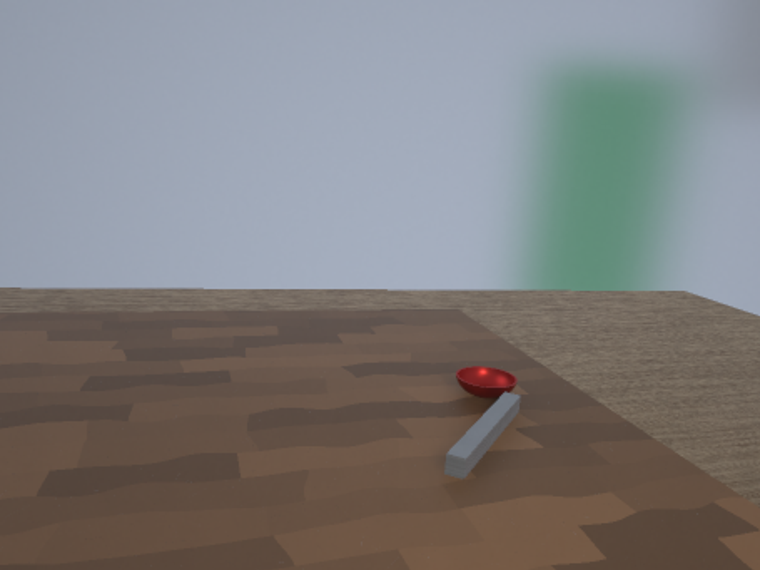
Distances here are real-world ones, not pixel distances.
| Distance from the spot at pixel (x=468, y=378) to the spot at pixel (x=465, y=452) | 27 cm |
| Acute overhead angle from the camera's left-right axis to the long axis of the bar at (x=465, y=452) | 63 degrees |
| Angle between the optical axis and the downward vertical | 78 degrees |
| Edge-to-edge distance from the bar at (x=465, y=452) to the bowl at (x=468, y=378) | 1 cm |
